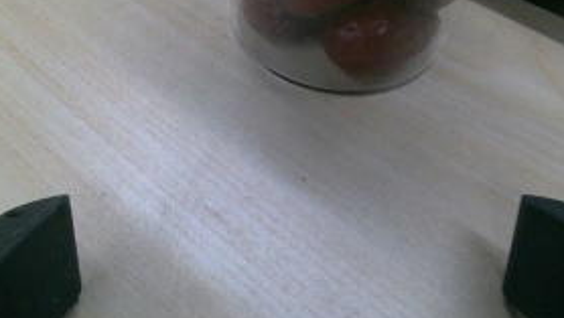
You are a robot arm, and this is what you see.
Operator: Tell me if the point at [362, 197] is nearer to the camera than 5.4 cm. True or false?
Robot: false
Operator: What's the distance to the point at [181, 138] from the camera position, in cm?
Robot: 11.3 cm.
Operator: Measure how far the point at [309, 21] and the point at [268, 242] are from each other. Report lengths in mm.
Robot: It comes to 52 mm.
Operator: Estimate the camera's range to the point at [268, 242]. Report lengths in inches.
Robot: Roughly 4.0 in.
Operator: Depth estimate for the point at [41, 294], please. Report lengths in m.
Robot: Maybe 0.067 m.
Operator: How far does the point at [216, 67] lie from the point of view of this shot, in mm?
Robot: Somewhere near 125 mm.
